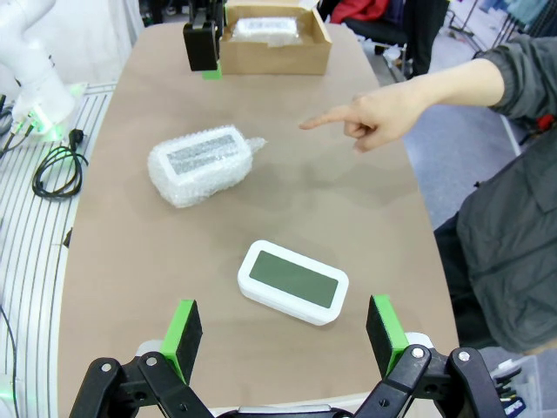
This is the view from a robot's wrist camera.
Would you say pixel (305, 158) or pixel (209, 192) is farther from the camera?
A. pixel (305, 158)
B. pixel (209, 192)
A

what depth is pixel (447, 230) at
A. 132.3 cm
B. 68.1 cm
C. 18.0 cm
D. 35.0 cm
B

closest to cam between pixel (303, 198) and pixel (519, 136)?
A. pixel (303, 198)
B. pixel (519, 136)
A

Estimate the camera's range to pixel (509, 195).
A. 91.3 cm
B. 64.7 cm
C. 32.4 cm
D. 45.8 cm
D

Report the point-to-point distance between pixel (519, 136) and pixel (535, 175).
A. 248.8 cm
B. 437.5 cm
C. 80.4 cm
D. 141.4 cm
A

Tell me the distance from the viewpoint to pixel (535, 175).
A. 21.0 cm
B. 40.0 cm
B

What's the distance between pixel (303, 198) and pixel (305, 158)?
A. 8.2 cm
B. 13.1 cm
A

